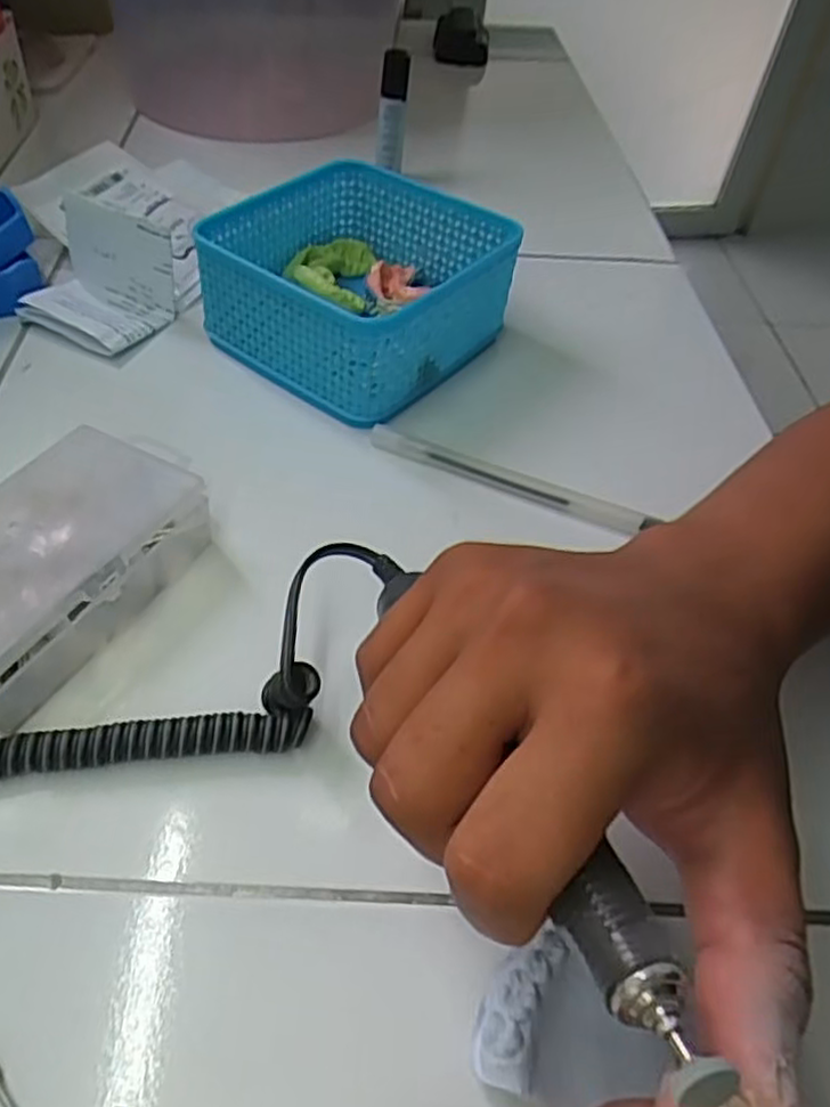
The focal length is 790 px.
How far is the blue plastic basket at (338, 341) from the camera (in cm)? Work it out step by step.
Opposite edges: (194, 240), (522, 240)
Physical size ≈ 17.7 cm
Apparent size = 522 - 194 = 328 px
Distance = focal length * physical size / apparent size = 790 * 17.7 / 328 = 42.6 cm
